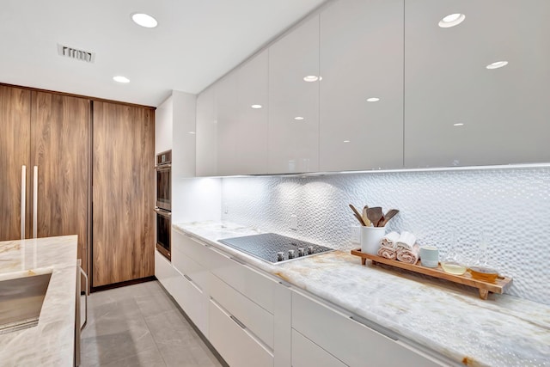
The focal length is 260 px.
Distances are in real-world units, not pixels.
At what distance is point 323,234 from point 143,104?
117 inches

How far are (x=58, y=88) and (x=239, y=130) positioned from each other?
7.53 ft

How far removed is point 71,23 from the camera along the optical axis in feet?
5.55

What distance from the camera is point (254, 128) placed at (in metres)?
2.02

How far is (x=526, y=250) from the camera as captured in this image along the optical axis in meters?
1.08

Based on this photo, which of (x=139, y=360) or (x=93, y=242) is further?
(x=93, y=242)

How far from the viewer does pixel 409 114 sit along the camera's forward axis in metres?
1.08

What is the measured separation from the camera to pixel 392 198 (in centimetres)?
155

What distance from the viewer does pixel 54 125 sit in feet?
9.89

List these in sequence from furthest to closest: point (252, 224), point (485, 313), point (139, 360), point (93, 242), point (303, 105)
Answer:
1. point (93, 242)
2. point (252, 224)
3. point (139, 360)
4. point (303, 105)
5. point (485, 313)

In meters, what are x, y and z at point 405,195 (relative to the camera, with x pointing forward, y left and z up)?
(1.49, -0.75, -0.07)

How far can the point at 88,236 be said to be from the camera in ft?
10.5

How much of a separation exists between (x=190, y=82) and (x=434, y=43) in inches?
92.1

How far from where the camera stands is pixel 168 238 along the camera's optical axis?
3.06 m

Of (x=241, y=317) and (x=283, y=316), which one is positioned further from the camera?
(x=241, y=317)

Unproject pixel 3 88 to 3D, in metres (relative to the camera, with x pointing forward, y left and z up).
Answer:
(2.74, 2.87, 1.00)

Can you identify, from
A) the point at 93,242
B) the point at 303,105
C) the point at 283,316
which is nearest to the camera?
the point at 283,316

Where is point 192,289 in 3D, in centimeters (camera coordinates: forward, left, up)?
(241, 77, -98)

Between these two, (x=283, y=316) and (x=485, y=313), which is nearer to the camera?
(x=485, y=313)

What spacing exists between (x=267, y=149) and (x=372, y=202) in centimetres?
81

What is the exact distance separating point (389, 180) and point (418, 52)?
0.73 meters

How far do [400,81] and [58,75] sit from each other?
10.00 feet

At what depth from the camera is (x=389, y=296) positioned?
3.51 feet
